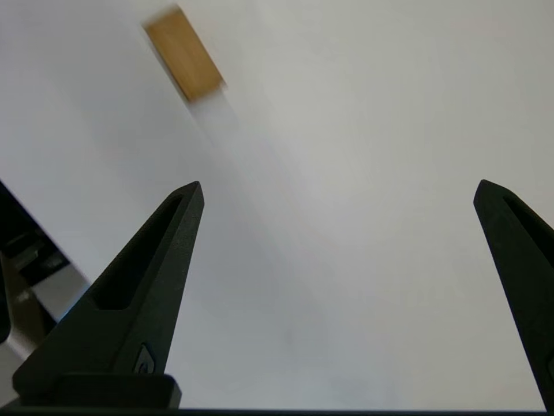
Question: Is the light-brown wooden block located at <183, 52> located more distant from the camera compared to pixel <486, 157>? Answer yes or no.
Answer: No

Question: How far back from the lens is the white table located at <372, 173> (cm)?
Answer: 42

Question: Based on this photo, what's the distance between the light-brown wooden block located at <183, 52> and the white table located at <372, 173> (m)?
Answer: 0.23

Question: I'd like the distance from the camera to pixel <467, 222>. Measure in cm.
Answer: 45

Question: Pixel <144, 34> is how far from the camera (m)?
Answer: 0.36

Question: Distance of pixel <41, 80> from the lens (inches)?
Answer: 14

